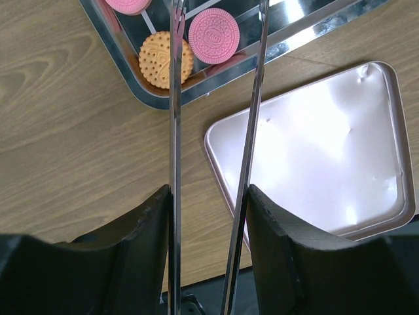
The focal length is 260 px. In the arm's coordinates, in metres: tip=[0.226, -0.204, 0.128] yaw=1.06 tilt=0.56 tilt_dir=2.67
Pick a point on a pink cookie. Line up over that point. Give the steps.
Pink cookie: pixel (214, 36)
Spot straight below the gripper: (212, 140)
Error right in the picture ≈ 0.002 m
Error up in the picture ≈ 0.096 m
Picture right, in the arm's axes = (cos(yaw), sin(yaw)) = (cos(1.06), sin(1.06)) = (0.489, 0.872)
Picture up, in the arm's axes = (-sin(yaw), cos(yaw)) = (-0.872, 0.489)
Move = error right × picture right + error up × picture up = 0.002 × (0.489, 0.872) + 0.096 × (-0.872, 0.489) = (-0.083, 0.049) m
Target = tip + move = (0.226, -0.204) + (-0.083, 0.049) = (0.143, -0.155) m
Length of the move = √((-0.083)² + 0.049²) = 0.096 m
Lined up already (within 0.02 m)? 0.096 ≥ 0.02, so no
